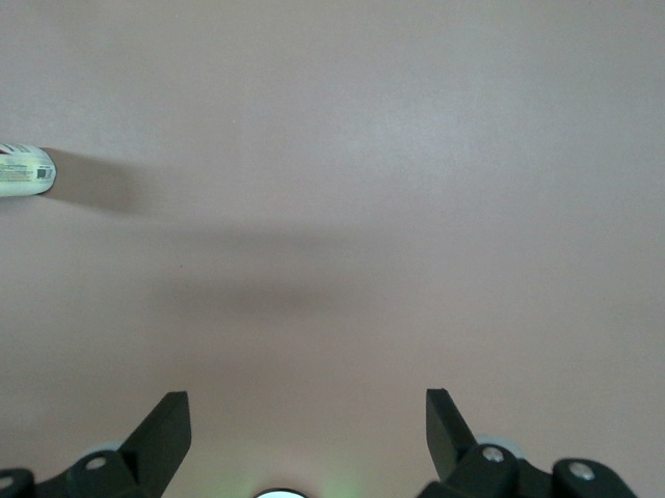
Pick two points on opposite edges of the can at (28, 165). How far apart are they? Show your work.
Real size ≈ 7.1 cm
Opposite edges: (28, 145), (28, 195)
Size in the image = 195 - 145 = 50 px
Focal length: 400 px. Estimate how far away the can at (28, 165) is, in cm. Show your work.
Distance = focal length · real size / size in the image = 400 · 7.1 / 50 = 56.8 cm
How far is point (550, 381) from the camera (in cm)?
64.0
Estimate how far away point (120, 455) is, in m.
0.111
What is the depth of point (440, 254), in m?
0.609
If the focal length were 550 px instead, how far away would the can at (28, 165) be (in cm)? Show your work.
Distance = focal length · real size / size in the image = 550 · 7.1 / 50 = 78.1 cm
